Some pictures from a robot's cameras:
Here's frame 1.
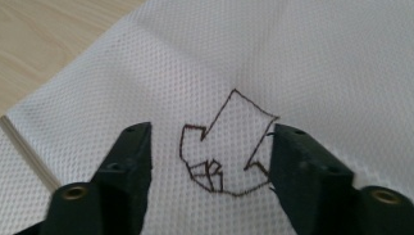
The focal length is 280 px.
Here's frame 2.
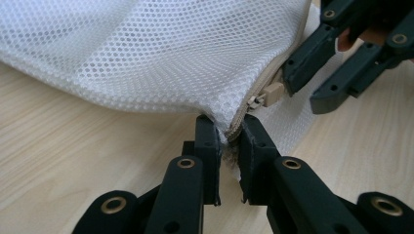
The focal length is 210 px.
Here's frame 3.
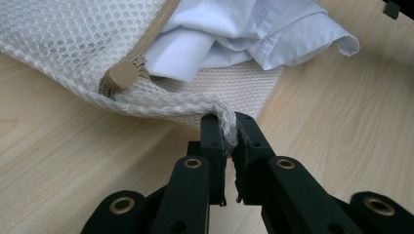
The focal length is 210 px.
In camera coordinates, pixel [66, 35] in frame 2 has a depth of seven inches.
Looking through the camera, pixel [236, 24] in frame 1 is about eight inches away.
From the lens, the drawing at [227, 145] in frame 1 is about seven inches away.
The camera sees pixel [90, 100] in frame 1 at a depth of eight inches.
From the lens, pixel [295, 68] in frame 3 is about eight inches away.
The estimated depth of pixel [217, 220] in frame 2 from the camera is five inches.
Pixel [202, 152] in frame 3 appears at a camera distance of three inches.
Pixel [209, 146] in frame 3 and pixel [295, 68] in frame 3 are six inches apart.
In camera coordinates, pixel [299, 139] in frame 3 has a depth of six inches.
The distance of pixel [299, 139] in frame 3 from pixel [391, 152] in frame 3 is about three inches.
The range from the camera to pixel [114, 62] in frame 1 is eight inches.
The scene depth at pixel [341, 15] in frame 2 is five inches.
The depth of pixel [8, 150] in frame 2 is six inches.
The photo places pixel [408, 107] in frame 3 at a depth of eight inches.
